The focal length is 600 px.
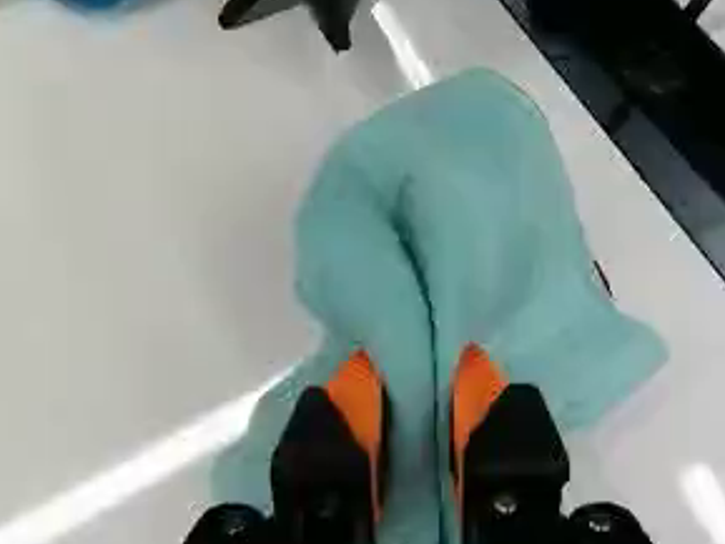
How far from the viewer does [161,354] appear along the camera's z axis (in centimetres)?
31.1

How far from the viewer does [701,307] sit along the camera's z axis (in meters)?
0.294

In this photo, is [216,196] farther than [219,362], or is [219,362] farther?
[216,196]

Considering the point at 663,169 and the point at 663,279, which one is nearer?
the point at 663,279

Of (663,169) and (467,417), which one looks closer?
(467,417)

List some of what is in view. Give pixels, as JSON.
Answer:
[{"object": "towel", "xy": [465, 179]}]

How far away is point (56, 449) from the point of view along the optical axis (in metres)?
0.301

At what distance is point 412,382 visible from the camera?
0.143m

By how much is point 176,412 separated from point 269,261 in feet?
0.286

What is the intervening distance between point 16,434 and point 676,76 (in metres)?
0.414

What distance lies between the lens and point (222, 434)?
11.63 inches

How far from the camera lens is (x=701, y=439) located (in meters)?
0.274

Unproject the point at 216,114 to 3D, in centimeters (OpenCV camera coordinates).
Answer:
(-8.3, -9.2, 35.2)

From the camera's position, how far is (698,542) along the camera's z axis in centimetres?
26.1

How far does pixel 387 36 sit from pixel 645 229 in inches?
7.43

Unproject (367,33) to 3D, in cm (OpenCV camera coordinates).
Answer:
(0.4, -14.5, 36.2)

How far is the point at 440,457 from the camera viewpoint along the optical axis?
14.2 cm

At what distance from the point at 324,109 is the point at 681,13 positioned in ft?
0.696
